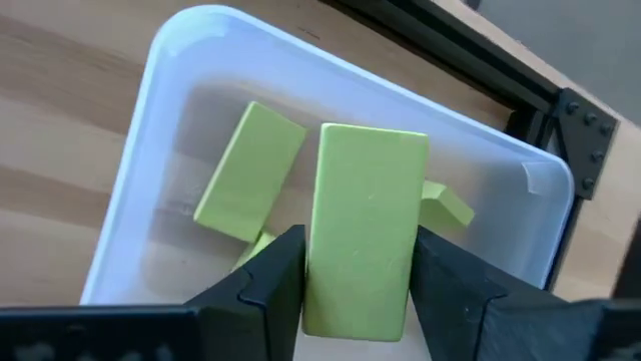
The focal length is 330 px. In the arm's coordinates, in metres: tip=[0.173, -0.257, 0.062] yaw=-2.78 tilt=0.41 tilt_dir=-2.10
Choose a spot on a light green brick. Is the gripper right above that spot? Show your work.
Light green brick: at (366, 231)
Spot straight below the gripper: (357, 236)
Gap right in the image ≈ -0.005 m (as if seen from straight overhead; perspective puts the point's pixel right of the landing spot)
Gap up in the image ≈ 0.006 m
Image right, in the arm's axes = (cos(yaw), sin(yaw)) = (cos(-2.78), sin(-2.78)) = (-0.935, -0.354)
Image up, in the arm's axes = (-sin(yaw), cos(yaw)) = (0.354, -0.935)
Move = gap right * image right + gap up * image up = -0.005 * (-0.935, -0.354) + 0.006 * (0.354, -0.935) = (0.007, -0.004) m
Goal = tip + move = (0.173, -0.257) + (0.007, -0.004) = (0.180, -0.261) m
Length of the move = sqrt(0.007^2 + (-0.004)^2) = 0.008 m
Lined up (within 0.02 m)? 0.008 < 0.02, so yes
